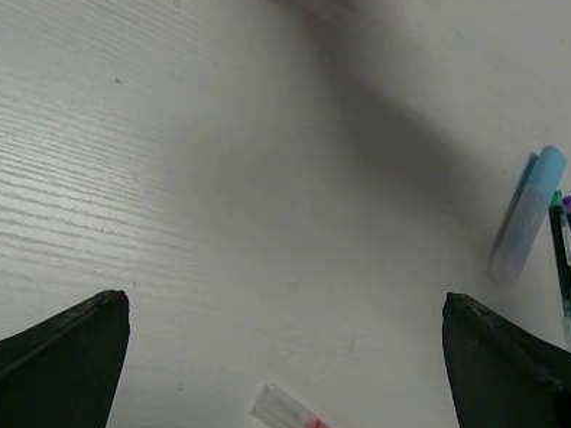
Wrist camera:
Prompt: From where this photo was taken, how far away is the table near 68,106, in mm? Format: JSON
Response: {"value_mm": 231}

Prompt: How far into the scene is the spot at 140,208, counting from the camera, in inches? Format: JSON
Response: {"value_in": 9.5}

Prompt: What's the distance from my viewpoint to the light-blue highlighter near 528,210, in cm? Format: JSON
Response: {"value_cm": 39.2}

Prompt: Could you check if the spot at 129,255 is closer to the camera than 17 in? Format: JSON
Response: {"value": true}

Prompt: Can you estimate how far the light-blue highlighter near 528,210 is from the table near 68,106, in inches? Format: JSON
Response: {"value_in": 12.1}

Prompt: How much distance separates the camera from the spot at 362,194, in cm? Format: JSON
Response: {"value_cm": 31.7}

